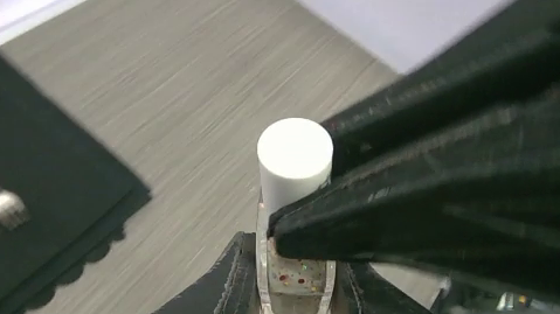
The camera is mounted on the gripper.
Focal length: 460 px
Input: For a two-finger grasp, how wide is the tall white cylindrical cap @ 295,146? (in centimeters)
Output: 1.5 centimeters, roughly.
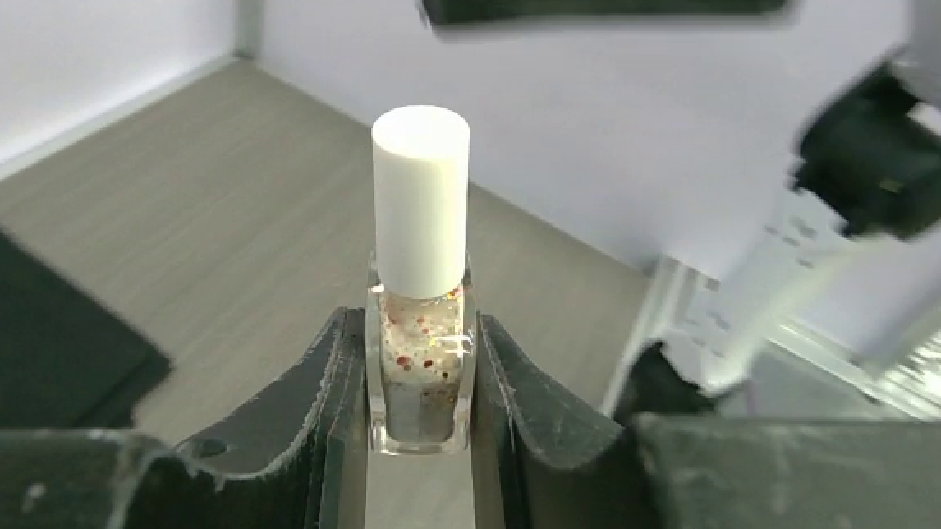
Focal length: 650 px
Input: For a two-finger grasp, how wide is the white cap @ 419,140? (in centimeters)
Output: 1.5 centimeters, roughly.
